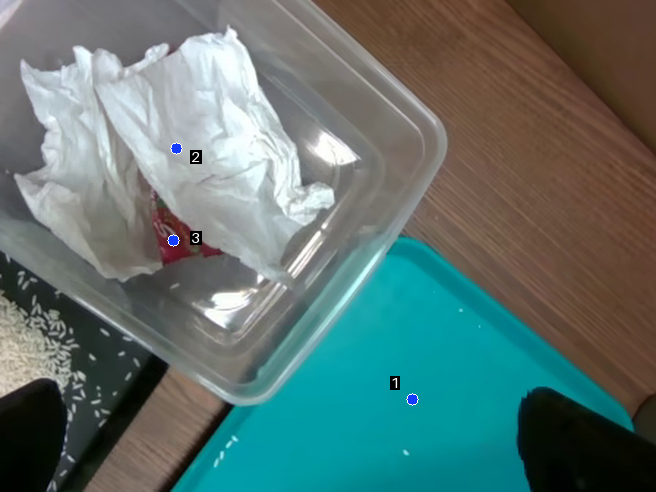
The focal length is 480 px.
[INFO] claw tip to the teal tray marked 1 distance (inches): 11.7
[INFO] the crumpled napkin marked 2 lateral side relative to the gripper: left
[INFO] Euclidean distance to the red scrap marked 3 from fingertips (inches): 7.7
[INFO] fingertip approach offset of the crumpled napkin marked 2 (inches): 8.0
